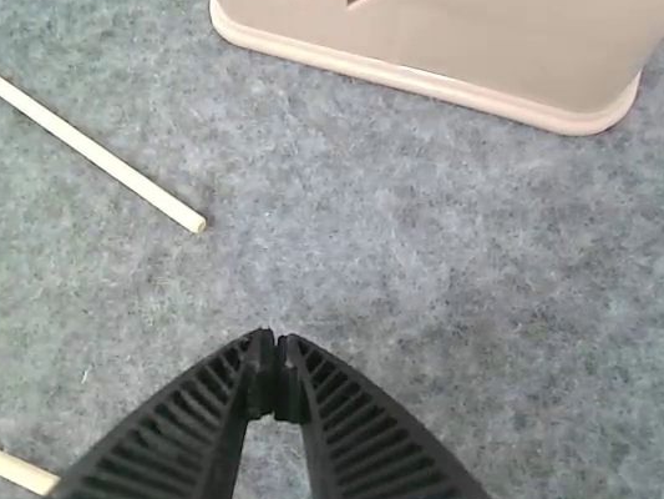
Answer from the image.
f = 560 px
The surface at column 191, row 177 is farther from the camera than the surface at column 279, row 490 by 3.5 cm.
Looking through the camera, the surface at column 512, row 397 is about 15.2 cm away.
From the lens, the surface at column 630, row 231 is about 16.6 cm away.
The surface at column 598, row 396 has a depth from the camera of 15.1 cm.
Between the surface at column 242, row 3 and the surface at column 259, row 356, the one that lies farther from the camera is the surface at column 242, row 3.
